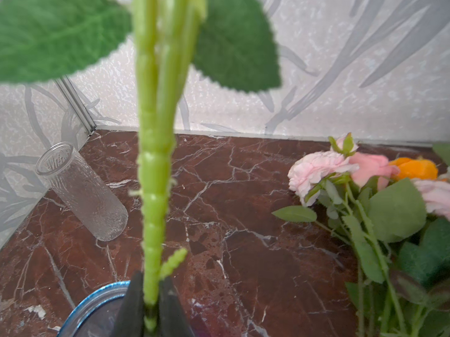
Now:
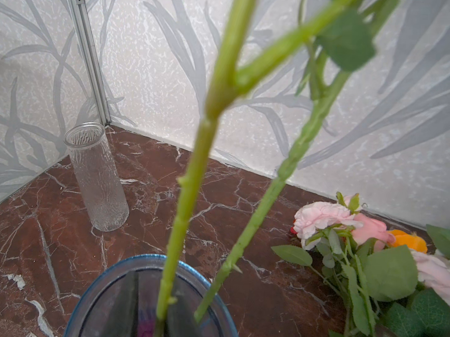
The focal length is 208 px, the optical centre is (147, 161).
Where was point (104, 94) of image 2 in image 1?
[80, 102]
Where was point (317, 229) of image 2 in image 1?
[312, 184]
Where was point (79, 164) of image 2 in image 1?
[59, 189]
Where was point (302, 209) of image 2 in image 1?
[294, 167]
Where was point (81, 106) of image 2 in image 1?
[62, 120]
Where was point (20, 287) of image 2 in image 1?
[41, 317]
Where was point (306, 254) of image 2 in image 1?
[308, 210]
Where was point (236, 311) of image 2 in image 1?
[248, 286]
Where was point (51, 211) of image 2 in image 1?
[56, 235]
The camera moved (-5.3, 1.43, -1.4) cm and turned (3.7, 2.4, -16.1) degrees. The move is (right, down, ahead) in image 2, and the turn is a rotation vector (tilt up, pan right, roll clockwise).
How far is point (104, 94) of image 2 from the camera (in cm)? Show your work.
Same point in image 1: (80, 102)
Lens distortion: small, but non-square pixels can throw off triangulation
Estimated depth ≈ 75.4 cm
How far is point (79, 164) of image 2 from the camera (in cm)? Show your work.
Same point in image 1: (59, 189)
Lens distortion: small
With the camera's turn undone = (59, 189) rotated by (-3.7, -2.4, 16.1) degrees = (42, 176)
Shift in x = 42 - 79 = -37 px
Pixels from centre = 42 - 147 = -105 px
Depth = (focal length · move right - pixels from centre · move ahead) / shift = (208 · (-5.3) - (-105) · (-1.4)) / (-37) = (-1102.4 - 147) / (-37) = -1249.4 / (-37) = 33.8 cm
